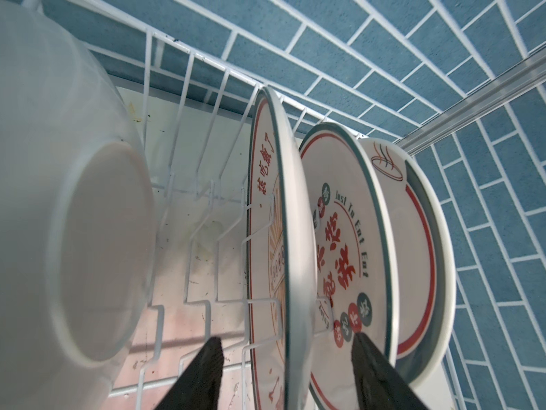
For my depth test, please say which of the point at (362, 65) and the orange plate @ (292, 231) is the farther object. The point at (362, 65).
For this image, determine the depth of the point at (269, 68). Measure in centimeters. 30 cm.
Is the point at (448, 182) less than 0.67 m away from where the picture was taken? Yes.
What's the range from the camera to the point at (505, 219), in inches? 15 in.
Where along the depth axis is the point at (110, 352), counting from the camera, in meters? 0.11 m.
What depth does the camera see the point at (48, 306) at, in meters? 0.08 m.
